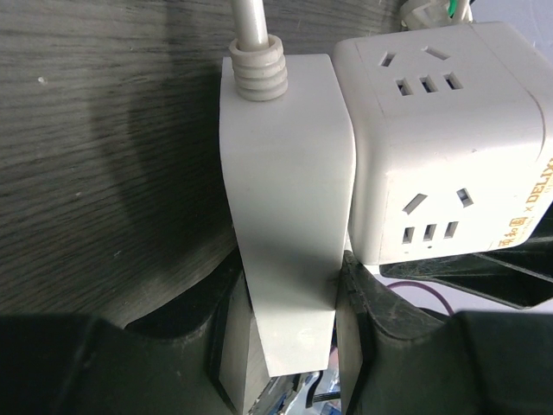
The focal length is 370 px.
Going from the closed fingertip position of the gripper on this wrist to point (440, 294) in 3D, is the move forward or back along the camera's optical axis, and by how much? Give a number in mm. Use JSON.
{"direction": "forward", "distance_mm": 533}

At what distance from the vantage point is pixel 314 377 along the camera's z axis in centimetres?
41.8

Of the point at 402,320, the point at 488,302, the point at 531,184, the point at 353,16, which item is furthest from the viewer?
the point at 488,302

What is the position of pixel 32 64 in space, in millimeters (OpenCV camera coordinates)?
(-44, -26, 70)

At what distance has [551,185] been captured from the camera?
3.73 inches

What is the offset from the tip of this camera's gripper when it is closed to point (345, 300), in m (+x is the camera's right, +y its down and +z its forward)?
(0.013, 0.007, -0.046)

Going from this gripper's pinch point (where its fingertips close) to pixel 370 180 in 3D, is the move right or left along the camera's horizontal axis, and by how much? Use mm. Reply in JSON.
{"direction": "right", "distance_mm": 17}

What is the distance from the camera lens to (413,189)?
9.2 centimetres

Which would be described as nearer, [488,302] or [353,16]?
[353,16]

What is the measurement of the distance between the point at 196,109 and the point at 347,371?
87 millimetres

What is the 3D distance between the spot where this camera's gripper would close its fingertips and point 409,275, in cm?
5.2

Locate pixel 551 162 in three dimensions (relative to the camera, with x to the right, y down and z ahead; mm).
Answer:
(68, -11, 88)

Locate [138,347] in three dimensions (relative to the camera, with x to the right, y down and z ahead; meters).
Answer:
(-0.016, 0.017, 0.045)

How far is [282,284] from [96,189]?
0.197ft

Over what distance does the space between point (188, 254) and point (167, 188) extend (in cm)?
3.2

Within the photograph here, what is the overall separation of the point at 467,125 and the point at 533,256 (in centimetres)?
9.9

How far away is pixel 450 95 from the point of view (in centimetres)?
9.0

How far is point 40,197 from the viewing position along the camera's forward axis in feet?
0.262

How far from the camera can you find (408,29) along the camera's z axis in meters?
0.273

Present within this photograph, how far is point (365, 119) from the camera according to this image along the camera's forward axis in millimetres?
89

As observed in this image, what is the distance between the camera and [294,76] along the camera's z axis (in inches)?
3.75

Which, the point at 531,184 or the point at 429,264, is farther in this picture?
the point at 429,264

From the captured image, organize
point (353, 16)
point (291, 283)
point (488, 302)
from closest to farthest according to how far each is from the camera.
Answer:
point (291, 283), point (353, 16), point (488, 302)

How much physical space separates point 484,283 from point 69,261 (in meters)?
0.164

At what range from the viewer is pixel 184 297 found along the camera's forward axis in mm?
94

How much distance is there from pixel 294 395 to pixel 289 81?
384 millimetres
